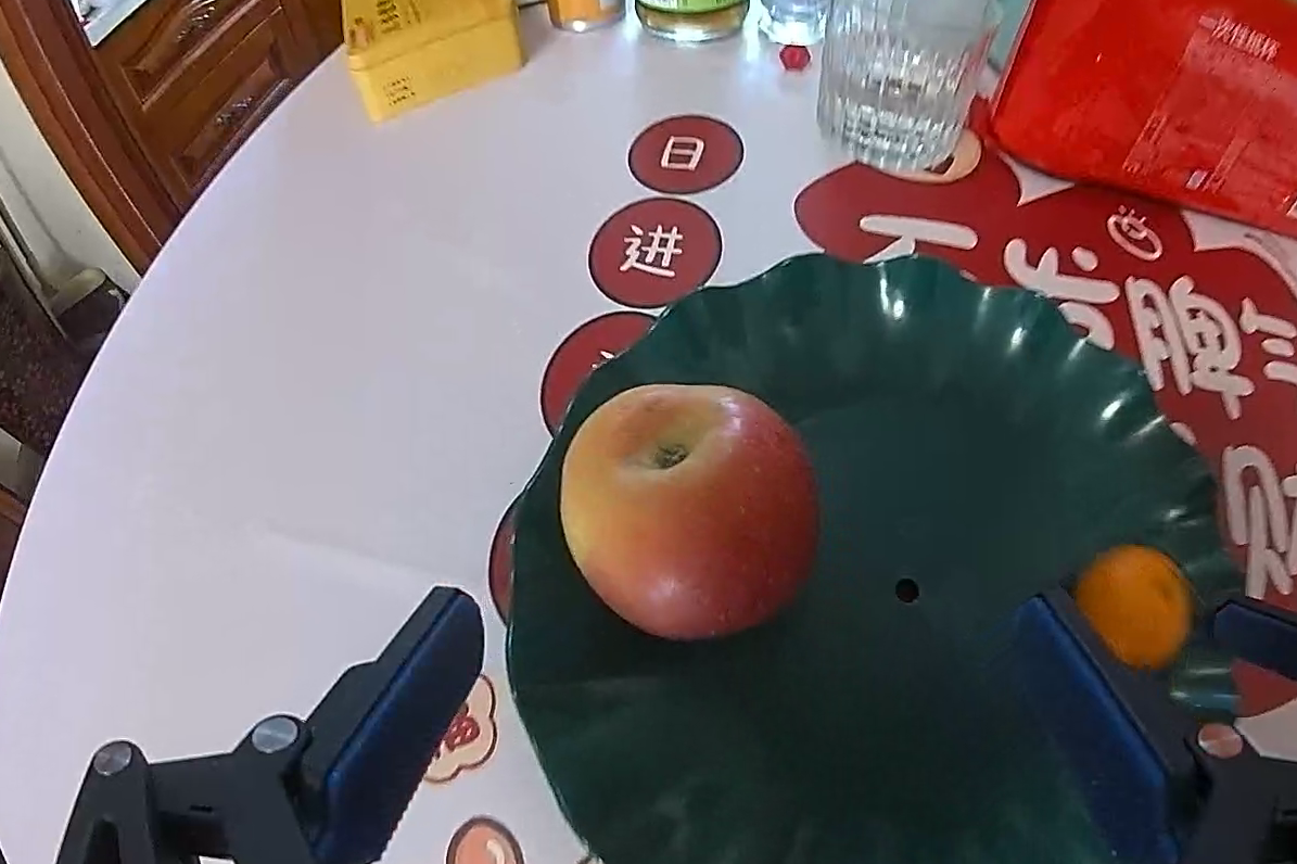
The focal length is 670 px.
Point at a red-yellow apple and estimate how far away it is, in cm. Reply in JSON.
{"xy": [687, 506], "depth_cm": 15.2}
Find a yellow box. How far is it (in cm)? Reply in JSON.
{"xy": [428, 15], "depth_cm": 30.1}
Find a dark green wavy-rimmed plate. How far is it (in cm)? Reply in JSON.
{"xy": [838, 795], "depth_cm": 16.8}
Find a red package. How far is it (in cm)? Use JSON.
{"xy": [1223, 45], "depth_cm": 21.5}
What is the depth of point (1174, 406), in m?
0.25
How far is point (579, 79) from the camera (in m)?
0.34
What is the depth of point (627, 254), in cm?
27.3
